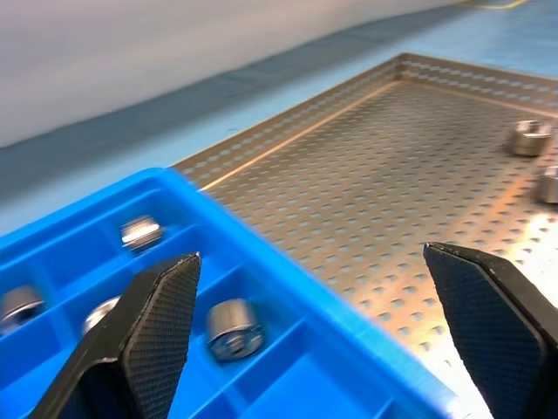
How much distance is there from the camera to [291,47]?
62.0 centimetres

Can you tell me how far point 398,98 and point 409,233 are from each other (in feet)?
0.817

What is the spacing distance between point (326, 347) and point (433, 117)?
338 mm

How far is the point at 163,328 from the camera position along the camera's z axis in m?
0.076

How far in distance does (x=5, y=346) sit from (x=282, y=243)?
185mm

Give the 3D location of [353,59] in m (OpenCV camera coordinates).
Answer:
(0.120, -0.245, 0.552)

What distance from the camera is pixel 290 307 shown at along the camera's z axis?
187 millimetres

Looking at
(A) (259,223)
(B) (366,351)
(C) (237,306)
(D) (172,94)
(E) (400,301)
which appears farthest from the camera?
(D) (172,94)

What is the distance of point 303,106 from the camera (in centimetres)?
40.7

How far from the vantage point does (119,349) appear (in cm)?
6.1

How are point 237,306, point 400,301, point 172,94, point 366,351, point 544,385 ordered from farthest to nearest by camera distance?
point 172,94
point 400,301
point 237,306
point 366,351
point 544,385

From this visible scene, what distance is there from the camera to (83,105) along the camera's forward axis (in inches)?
18.03

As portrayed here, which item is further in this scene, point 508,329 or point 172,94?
point 172,94

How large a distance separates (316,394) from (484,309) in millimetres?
135

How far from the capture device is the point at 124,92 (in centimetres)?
48.2

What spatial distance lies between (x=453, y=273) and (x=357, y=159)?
281mm

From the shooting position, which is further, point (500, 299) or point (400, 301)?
point (400, 301)

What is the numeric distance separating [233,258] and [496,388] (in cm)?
16.7

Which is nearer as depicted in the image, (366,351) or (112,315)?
(112,315)

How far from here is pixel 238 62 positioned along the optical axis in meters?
0.570

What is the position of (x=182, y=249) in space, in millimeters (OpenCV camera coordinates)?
(-69, 27, 244)

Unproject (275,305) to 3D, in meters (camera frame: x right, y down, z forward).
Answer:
(-0.002, 0.055, 0.199)

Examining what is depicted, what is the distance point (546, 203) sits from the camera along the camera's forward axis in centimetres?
28.7
